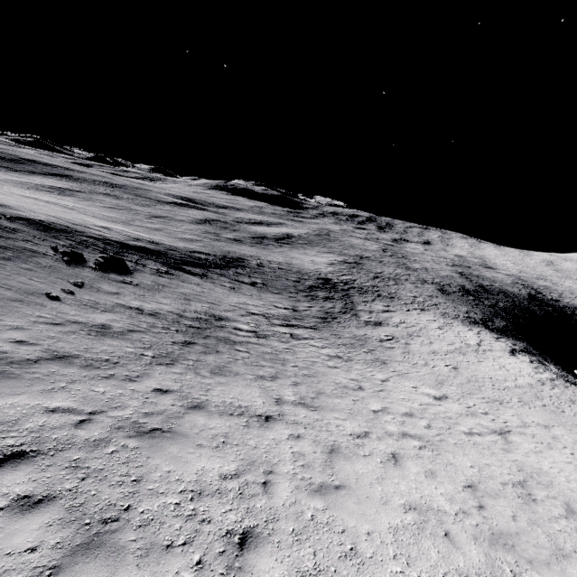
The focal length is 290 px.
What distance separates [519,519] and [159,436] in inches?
366

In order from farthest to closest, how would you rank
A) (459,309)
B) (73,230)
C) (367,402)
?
(459,309)
(73,230)
(367,402)

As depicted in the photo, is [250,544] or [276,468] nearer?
[250,544]

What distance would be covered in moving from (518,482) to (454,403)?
6497 millimetres

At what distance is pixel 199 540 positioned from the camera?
4560mm

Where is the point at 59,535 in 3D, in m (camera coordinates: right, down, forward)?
(-3.14, 3.40, 3.97)

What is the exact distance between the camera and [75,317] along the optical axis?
448 inches

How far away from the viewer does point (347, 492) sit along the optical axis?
266 inches

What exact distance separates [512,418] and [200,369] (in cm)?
1569

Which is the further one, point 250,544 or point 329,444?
point 329,444

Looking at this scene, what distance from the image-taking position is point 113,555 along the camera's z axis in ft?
13.0

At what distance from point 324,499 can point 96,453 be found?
476 centimetres

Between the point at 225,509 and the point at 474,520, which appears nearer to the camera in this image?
the point at 225,509

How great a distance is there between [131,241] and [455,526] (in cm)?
3229

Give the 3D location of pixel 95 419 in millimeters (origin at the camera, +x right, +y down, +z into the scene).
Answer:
(-4259, 2895, 6386)

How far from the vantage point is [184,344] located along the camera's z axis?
1281cm

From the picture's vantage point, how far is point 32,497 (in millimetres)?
4350

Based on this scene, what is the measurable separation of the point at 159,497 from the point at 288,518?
7.98 ft

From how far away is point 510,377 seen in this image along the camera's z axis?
70.1 feet

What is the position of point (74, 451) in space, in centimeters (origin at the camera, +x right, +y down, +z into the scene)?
(-397, 304, 538)

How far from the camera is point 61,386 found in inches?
278

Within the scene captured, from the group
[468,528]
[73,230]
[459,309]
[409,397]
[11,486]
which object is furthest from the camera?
[459,309]

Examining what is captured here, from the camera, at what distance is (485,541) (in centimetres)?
640
